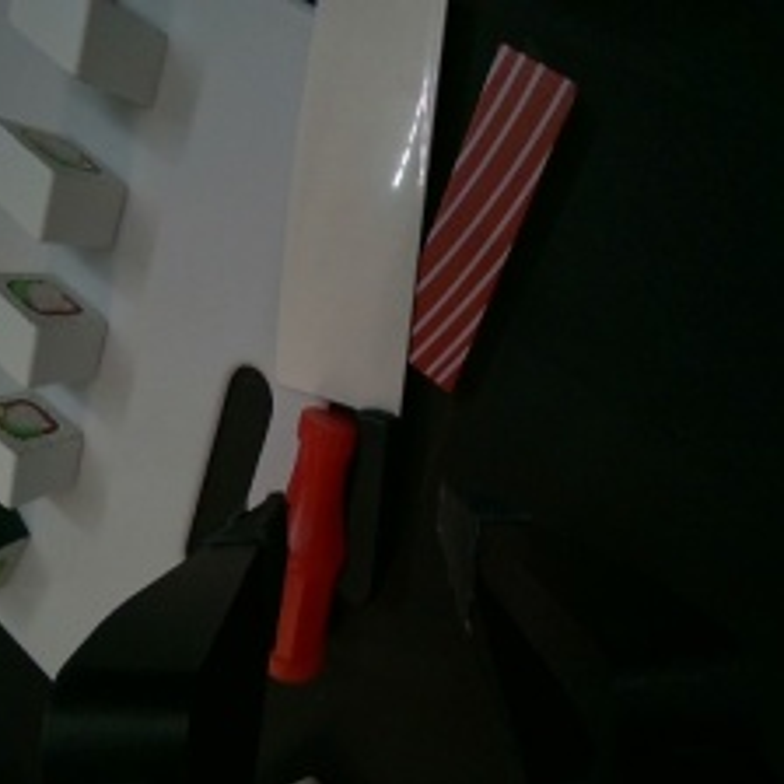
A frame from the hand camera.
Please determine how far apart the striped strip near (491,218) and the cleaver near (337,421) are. About 6.8 cm apart.
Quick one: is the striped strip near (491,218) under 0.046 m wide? yes
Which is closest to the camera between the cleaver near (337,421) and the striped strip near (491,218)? Going with the striped strip.
